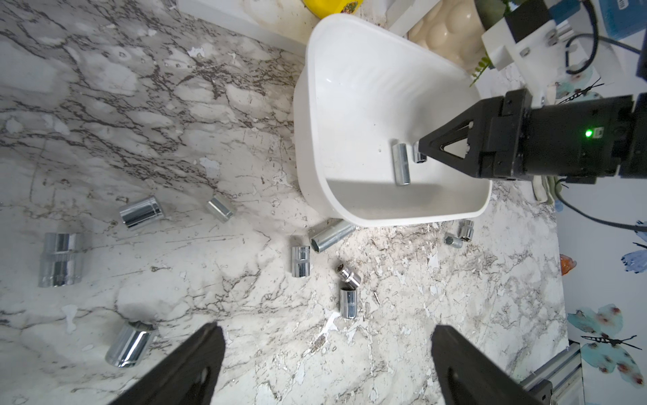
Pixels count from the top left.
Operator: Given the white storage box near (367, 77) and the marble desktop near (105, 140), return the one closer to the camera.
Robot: marble desktop
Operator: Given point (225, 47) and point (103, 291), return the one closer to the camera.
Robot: point (103, 291)
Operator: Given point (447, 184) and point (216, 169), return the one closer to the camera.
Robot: point (216, 169)
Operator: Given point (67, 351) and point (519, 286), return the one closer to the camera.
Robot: point (67, 351)
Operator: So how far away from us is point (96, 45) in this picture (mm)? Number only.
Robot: 157
